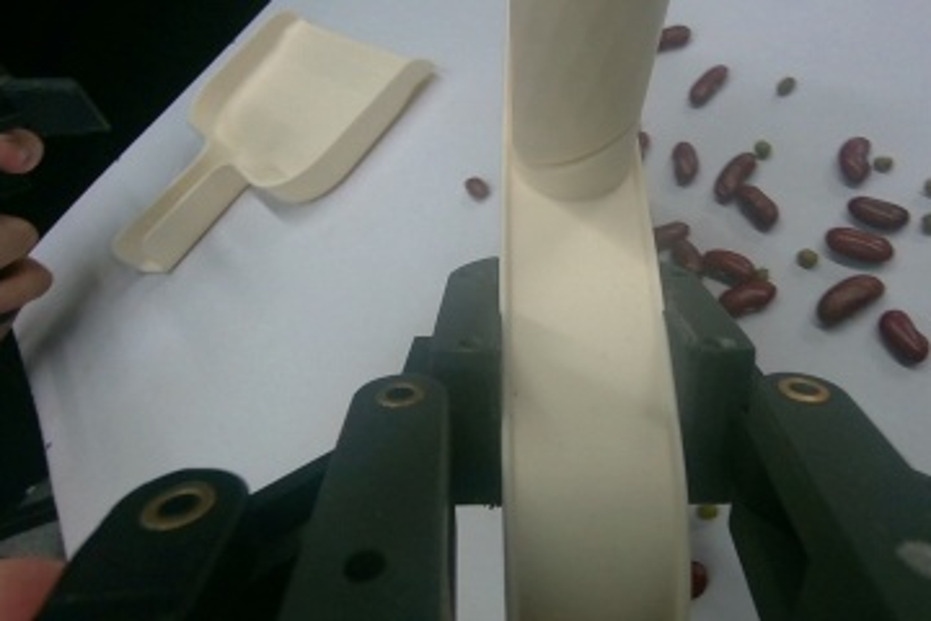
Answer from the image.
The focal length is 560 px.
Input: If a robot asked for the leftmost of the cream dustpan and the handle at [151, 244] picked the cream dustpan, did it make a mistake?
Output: yes
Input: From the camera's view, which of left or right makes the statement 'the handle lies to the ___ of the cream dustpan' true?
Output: left
